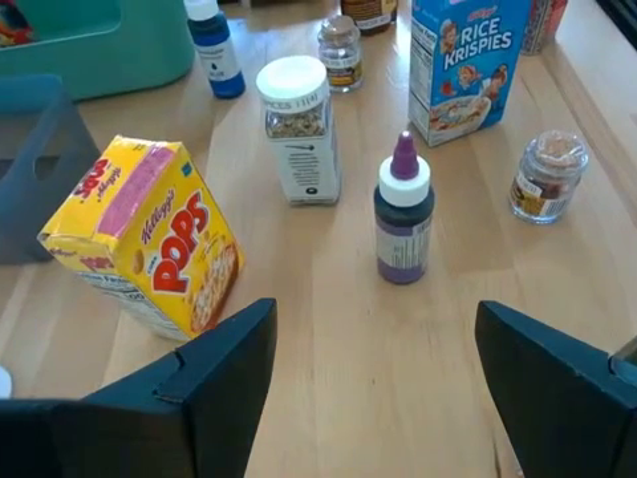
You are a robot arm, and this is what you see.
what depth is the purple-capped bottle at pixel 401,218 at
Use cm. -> The camera is 24.2 cm from the purple-capped bottle at pixel 401,218.
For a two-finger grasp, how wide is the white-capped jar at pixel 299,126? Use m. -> Around 0.045 m, I'd say.
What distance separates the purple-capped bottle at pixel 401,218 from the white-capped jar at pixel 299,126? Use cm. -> They're about 9.6 cm apart.
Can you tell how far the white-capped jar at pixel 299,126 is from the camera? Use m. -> Looks like 0.283 m.
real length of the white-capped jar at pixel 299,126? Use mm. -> 108 mm, roughly.
